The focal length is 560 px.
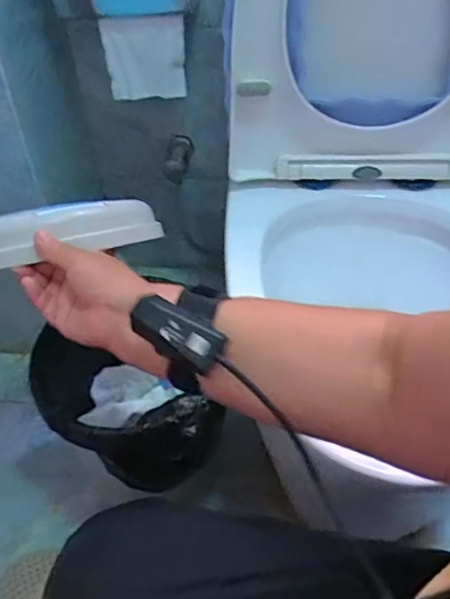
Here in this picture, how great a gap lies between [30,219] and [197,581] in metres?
0.35

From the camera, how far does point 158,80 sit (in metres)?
0.87

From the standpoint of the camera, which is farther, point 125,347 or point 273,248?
point 273,248

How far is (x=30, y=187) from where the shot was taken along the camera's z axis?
0.86 m

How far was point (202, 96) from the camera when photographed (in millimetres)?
1022

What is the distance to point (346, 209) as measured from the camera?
0.81 meters

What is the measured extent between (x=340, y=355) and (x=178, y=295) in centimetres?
14.7

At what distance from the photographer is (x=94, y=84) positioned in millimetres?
992

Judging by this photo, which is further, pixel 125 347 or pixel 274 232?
pixel 274 232

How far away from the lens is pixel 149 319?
1.350ft

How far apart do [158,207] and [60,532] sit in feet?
2.02

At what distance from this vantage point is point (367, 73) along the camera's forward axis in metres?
0.90

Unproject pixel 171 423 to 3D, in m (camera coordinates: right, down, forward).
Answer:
(-0.064, 0.143, 0.684)

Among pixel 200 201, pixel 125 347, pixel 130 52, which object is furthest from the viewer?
pixel 200 201

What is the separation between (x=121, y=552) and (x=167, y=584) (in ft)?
0.13

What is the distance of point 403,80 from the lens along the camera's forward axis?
916mm

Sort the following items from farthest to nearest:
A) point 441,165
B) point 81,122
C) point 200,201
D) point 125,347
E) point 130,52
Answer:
1. point 200,201
2. point 81,122
3. point 130,52
4. point 441,165
5. point 125,347

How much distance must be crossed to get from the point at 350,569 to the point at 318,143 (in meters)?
0.55

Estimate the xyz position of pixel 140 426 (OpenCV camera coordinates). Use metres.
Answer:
(-0.100, 0.147, 0.683)

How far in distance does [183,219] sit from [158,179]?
9.8 centimetres

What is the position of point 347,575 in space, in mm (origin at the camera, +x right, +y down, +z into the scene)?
(78, 175, 390)

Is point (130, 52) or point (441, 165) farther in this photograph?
point (130, 52)

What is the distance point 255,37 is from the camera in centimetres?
69.2
